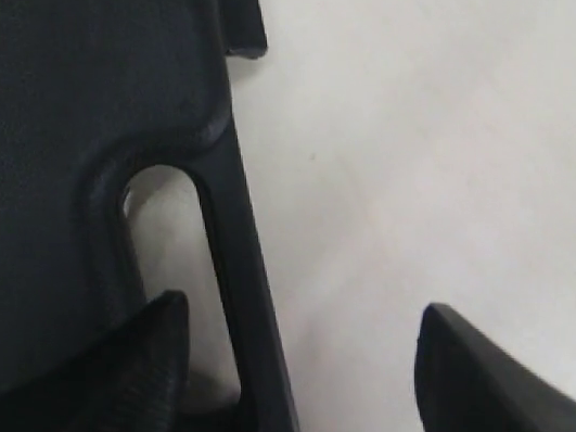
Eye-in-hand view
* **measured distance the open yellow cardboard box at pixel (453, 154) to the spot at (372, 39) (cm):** not in view
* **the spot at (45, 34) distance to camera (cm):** 13
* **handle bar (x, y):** (241, 289)
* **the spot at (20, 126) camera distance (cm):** 13
